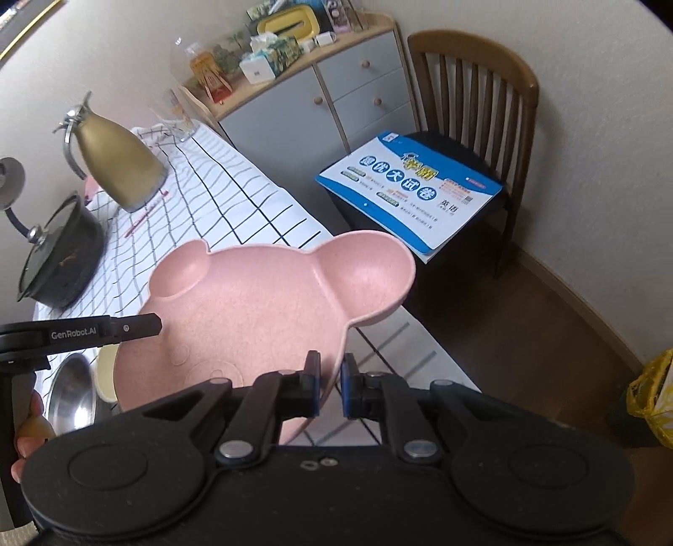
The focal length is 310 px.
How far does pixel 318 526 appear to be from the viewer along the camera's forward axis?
0.038 meters

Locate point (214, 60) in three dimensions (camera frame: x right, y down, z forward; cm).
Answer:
(-30.1, -58.6, 61.4)

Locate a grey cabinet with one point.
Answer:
(337,97)

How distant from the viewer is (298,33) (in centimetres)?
68.9

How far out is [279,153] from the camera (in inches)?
31.31

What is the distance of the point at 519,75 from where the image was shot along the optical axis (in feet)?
1.373

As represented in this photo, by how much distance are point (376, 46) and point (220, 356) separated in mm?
923

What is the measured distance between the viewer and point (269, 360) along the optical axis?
0.176m

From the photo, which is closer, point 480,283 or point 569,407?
point 569,407

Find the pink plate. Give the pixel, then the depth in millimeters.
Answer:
[253, 303], 196 millimeters

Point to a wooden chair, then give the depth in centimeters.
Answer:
(475, 105), 66.5 centimeters

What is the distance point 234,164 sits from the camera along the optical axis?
516mm

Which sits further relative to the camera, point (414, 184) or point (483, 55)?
point (414, 184)

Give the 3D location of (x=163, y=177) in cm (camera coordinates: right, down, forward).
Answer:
(-37.8, -24.6, 60.6)

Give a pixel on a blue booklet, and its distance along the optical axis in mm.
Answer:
(408,189), 742 mm

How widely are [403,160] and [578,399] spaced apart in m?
0.940

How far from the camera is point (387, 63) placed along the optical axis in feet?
2.488

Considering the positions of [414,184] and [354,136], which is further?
[354,136]

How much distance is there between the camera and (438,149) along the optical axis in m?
0.813

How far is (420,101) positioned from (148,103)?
2.913 feet

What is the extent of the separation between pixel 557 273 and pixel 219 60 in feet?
4.058
